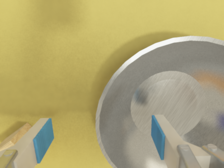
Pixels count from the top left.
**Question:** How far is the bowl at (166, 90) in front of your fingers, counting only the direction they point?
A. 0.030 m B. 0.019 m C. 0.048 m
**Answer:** A. 0.030 m

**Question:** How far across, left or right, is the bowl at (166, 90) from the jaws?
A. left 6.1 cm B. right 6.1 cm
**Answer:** B. right 6.1 cm

